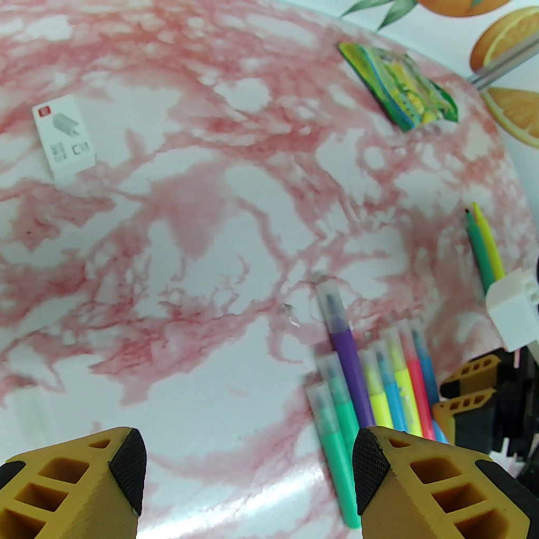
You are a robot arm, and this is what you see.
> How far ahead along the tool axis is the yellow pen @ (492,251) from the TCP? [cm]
Approximately 26.1 cm.
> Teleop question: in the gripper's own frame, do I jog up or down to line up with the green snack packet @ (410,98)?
It's up.
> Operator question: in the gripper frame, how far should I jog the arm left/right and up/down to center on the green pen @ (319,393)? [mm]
To center the green pen @ (319,393) on the tool axis, the gripper moves 57 mm right and 91 mm down.
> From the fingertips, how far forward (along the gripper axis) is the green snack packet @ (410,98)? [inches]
12.6 in in the pointing direction.
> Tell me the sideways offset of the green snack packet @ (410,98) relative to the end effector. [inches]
Probably 8.1 in right.
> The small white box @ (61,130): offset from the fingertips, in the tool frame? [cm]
The gripper should go 10.3 cm left, 7.6 cm up and 14.7 cm forward.
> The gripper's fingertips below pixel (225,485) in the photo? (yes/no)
No.
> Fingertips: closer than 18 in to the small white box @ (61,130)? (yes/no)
Yes
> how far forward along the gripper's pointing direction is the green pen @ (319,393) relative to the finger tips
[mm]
Looks like 99 mm.
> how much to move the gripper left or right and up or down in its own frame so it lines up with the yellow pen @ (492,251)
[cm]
The in-plane displacement from the gripper axis to the yellow pen @ (492,251) amounts to 32.2 cm right and 6.1 cm down.
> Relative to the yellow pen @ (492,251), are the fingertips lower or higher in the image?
In the image, the fingertips appear lower than the yellow pen @ (492,251).
